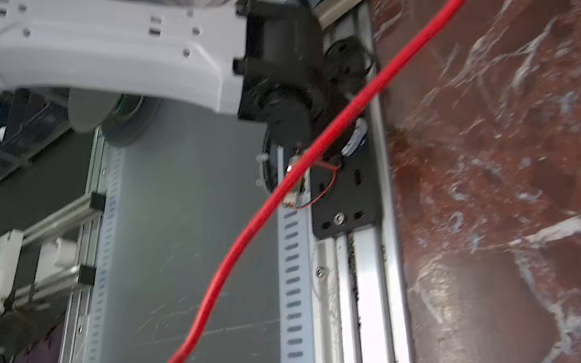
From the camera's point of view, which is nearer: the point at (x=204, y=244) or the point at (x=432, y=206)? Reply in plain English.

The point at (x=432, y=206) is closer.

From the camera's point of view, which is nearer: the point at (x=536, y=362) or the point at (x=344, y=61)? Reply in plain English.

The point at (x=536, y=362) is closer.

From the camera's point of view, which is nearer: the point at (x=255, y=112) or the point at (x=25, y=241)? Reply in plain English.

The point at (x=255, y=112) is closer.

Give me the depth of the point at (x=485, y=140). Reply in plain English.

The point at (x=485, y=140) sits about 36.3 centimeters away.

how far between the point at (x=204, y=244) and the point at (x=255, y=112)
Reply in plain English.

Looks like 23.7 centimeters.

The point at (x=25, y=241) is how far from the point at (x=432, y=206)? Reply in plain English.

That's roughly 80.9 centimeters.

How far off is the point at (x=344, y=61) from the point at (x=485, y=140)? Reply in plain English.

~17.2 centimeters

